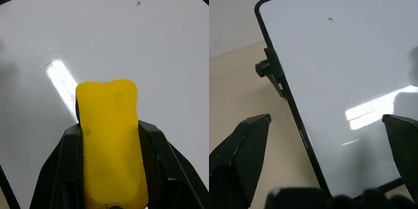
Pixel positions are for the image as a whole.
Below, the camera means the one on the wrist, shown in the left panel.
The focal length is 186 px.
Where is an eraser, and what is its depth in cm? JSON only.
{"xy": [109, 131], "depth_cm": 8.7}
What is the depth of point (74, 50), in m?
0.15
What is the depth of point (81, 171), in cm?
7.2
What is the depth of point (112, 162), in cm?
8.0
